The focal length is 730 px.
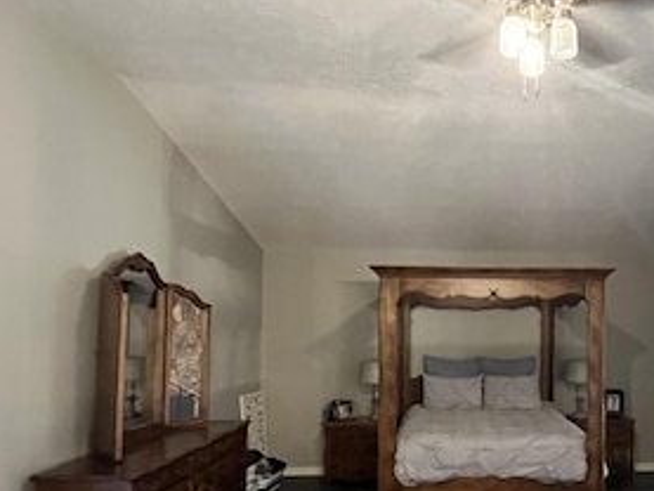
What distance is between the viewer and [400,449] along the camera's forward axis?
16.2 ft

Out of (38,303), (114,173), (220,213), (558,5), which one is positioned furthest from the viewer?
(220,213)

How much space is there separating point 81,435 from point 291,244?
367cm

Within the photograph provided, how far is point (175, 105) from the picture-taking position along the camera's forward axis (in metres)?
4.61

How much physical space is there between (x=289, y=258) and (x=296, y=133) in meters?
2.67

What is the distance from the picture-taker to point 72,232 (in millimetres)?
3784

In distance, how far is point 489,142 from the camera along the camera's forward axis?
186 inches

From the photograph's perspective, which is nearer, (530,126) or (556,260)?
(530,126)

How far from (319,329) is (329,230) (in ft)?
3.58

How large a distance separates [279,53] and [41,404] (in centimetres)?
194

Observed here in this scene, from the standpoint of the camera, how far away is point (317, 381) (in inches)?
285

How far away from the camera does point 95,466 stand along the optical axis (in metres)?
3.55

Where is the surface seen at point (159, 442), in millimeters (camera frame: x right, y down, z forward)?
(-889, 1100, 4233)

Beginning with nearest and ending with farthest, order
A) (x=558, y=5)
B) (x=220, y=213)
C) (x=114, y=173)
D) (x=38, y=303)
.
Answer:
(x=558, y=5) < (x=38, y=303) < (x=114, y=173) < (x=220, y=213)

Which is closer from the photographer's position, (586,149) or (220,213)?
(586,149)

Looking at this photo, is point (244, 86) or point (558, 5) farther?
point (244, 86)

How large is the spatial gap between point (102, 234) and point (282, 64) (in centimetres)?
126

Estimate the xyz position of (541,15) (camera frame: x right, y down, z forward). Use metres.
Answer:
(0.75, -0.79, 2.51)

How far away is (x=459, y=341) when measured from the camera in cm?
703

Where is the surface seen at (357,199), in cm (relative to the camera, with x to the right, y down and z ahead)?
(28, -35, 595)

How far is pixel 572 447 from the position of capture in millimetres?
4702

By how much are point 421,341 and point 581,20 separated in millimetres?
4418

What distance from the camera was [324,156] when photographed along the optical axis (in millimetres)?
5194
